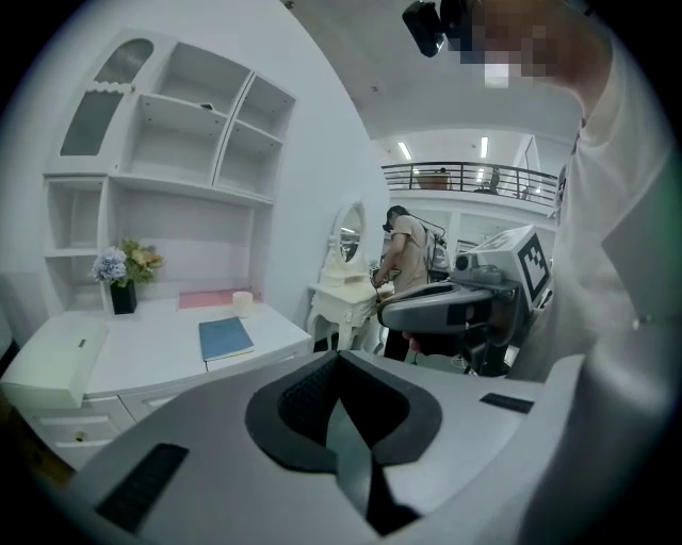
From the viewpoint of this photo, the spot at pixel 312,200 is 1.162 m away.
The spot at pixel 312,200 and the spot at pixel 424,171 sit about 3.978 m from each other.
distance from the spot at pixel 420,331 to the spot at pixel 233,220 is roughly 0.982 m
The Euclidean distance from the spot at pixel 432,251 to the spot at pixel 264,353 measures 1.264 m.
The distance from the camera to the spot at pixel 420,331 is 0.128 m.
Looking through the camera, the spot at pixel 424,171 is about 3.509 m away.
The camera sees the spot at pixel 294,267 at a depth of 1.174 m.
